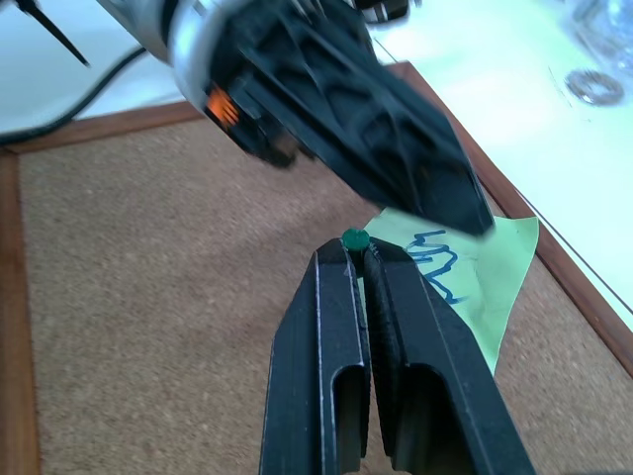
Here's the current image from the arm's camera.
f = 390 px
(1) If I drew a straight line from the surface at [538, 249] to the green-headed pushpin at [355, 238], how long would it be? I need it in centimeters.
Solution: Somewhere around 19.0 cm.
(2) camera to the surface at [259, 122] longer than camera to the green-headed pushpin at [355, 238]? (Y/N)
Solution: Y
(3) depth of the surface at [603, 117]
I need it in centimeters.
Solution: It's roughly 33.2 cm from the lens.
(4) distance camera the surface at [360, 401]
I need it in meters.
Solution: Its depth is about 0.061 m.
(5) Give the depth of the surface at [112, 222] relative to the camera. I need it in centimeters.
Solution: Maybe 20.8 cm.
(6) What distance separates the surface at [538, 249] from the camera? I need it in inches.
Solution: Roughly 9.2 in.
